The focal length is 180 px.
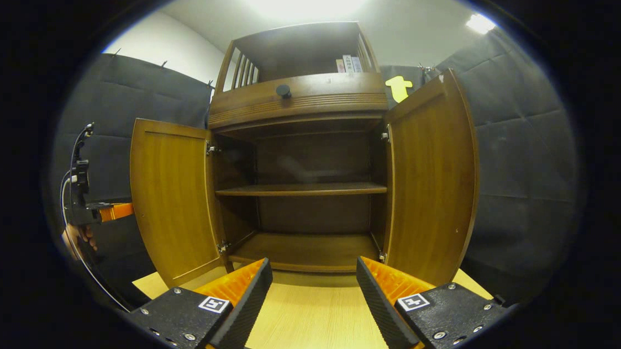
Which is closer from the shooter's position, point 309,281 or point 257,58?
point 309,281

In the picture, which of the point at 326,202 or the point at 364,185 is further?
the point at 326,202

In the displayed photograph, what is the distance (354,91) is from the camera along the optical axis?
1.433 feet

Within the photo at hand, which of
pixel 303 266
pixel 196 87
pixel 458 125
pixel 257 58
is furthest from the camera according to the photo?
pixel 196 87

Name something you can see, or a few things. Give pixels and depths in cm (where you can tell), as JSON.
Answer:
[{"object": "cabinet", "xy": [298, 99], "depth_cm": 46.2}, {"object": "tabletop", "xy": [312, 320]}]

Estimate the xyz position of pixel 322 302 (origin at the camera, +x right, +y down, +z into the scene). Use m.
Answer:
(0.034, 0.439, 0.406)

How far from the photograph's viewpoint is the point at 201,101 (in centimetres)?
130.2

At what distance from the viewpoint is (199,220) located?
44.6cm

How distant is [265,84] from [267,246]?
68.2 cm

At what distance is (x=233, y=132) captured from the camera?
546mm

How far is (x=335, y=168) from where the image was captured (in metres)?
0.786

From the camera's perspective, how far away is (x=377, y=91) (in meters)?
0.425

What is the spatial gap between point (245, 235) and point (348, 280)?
471 millimetres

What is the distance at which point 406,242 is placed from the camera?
0.328 metres

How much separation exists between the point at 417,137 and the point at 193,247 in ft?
2.118

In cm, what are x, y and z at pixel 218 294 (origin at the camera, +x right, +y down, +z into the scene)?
(-5.9, 8.5, 7.7)

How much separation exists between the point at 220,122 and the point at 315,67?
1.963 ft

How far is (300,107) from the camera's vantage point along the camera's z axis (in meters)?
0.461
